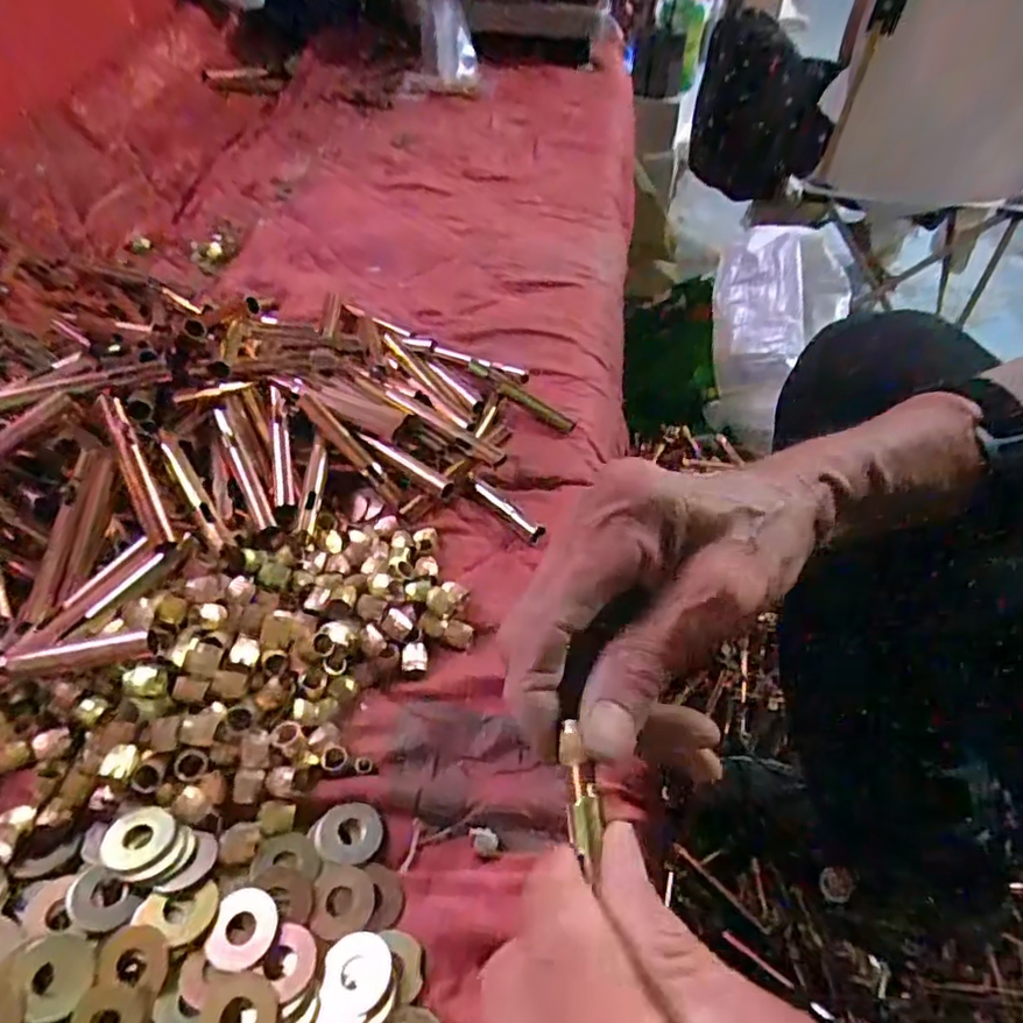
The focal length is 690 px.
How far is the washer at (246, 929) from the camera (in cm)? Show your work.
Edges: (241, 888), (241, 972)
Actual size: about 2.9 cm
Size in the image = 972 - 888 = 84 px
Distance = focal length * actual size / size in the image = 690 * 2.9 / 84 = 23.8 cm
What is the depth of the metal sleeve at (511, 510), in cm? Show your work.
Edges: (472, 484), (541, 539)
Actual size: about 5.0 cm
Size in the image = sqrt((541 - 472)^2 + (539 - 484)^2) = 88 px
Distance = focal length * actual size / size in the image = 690 * 5.0 / 88 = 39.2 cm
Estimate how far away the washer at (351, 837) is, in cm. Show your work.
Edges: (309, 833), (384, 833)
Actual size: about 3.0 cm
Size in the image = 384 - 309 = 75 px
Distance = focal length * actual size / size in the image = 690 * 3.0 / 75 = 27.6 cm
